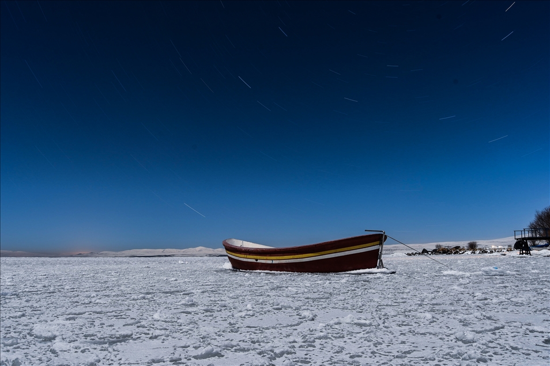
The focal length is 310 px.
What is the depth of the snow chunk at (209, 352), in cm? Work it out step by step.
Edges: (192, 356), (221, 353)
Real span: about 37.1 cm
Span in the image = sqrt((221 - 192)^2 + (356 - 353)^2) = 29 px
Distance from the camera = focal length * real span / span in the image = 310 * 37.1 / 29 = 396.6 cm
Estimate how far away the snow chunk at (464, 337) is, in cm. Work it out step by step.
Edges: (454, 337), (477, 337)
Real span: about 32.7 cm
Span in the image = 477 - 454 = 23 px
Distance from the camera = focal length * real span / span in the image = 310 * 32.7 / 23 = 440.7 cm
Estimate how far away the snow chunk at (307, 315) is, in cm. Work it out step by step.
Edges: (299, 312), (315, 317)
Real span: about 33.7 cm
Span in the image = sqrt((315 - 299)^2 + (317 - 312)^2) = 17 px
Distance from the camera = focal length * real span / span in the image = 310 * 33.7 / 17 = 614.5 cm
